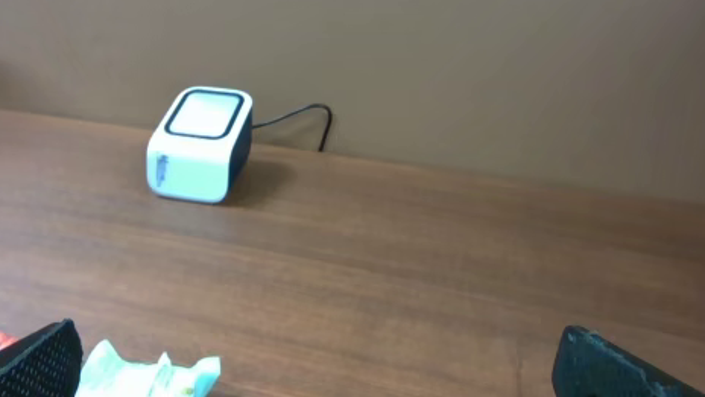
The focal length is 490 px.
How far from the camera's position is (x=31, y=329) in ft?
1.094

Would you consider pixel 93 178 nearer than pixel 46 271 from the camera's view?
No

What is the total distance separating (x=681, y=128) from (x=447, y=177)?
257mm

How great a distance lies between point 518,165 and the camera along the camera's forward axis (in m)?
0.612

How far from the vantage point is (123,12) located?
0.594 meters

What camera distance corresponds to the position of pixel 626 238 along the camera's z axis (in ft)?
1.685

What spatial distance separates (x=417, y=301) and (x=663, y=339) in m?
0.182

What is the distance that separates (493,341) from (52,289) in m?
0.335

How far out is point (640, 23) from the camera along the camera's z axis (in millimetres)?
516

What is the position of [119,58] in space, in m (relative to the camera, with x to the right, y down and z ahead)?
(-0.312, -0.186, 0.625)

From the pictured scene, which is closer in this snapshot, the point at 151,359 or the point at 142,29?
the point at 151,359

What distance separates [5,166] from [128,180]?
0.496 feet

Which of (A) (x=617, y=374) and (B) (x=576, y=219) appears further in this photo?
(B) (x=576, y=219)

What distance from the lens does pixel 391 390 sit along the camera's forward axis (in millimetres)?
323

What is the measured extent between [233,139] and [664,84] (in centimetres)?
46.2

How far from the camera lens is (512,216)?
53.1cm

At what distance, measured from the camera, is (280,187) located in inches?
21.48

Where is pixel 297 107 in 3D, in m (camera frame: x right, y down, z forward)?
(-0.072, -0.117, 0.620)

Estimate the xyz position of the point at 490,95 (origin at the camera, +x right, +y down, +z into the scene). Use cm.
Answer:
(15.8, -12.0, 57.6)

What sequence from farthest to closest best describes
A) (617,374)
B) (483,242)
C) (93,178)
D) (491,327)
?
(93,178) > (483,242) > (491,327) > (617,374)

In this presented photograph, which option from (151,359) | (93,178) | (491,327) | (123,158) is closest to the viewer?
(151,359)

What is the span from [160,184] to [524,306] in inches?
14.24

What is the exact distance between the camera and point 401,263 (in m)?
0.442
